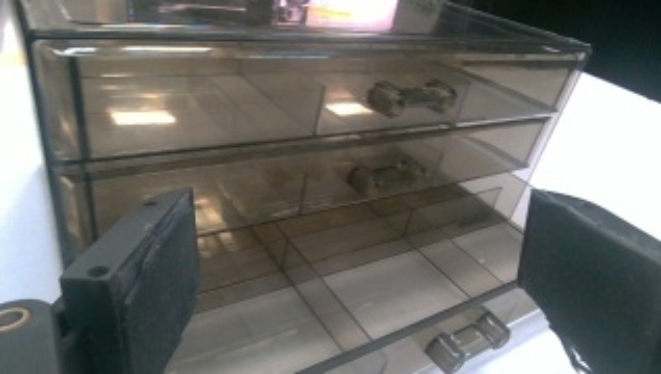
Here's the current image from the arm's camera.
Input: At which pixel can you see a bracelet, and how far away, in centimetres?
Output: No bracelet in view, so I can't say.
Input: At which pixel can you see a small handle, and how far away, in centimetres?
Output: [412, 96], 16.7 cm
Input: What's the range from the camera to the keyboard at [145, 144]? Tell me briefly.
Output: There isn't a keyboard in this view.
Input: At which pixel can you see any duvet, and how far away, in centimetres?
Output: I can't spot any duvet.
